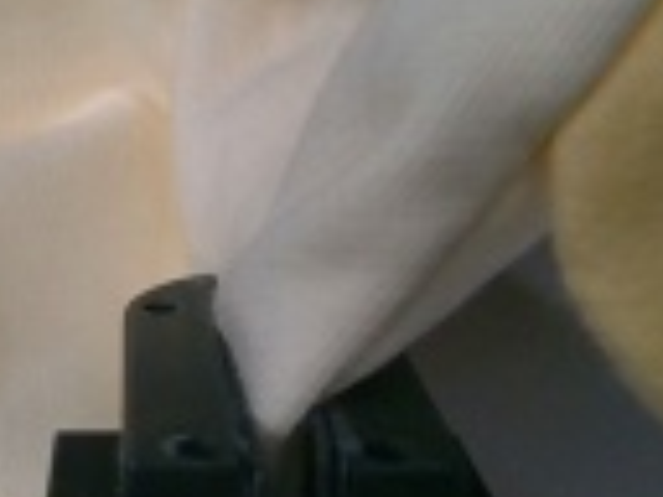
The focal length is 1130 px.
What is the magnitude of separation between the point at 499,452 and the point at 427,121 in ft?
0.25

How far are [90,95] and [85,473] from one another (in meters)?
0.05

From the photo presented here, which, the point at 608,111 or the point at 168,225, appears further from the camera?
the point at 168,225

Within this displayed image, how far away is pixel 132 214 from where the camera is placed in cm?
11.6

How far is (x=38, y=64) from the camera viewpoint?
11.9cm

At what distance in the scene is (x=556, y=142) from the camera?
66mm

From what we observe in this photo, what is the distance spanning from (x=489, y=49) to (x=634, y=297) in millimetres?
17

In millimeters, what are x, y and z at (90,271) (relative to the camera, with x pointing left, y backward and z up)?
(25, -113, -2)

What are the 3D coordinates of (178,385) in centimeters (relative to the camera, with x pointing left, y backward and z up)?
(1.2, -8.4, -1.0)

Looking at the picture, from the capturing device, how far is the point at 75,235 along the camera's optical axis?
0.11m

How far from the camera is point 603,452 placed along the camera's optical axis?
0.13 m

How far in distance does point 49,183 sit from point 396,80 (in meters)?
0.05

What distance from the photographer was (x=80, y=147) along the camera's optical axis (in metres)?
0.12

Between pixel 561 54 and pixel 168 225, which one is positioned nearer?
pixel 561 54

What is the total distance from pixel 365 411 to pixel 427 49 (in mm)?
27

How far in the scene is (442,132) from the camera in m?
0.07

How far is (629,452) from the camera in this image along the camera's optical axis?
0.13 metres

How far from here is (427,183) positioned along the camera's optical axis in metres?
0.07

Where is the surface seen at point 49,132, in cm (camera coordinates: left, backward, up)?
(3.1, -12.0, 1.3)

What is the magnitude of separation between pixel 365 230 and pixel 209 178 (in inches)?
1.22
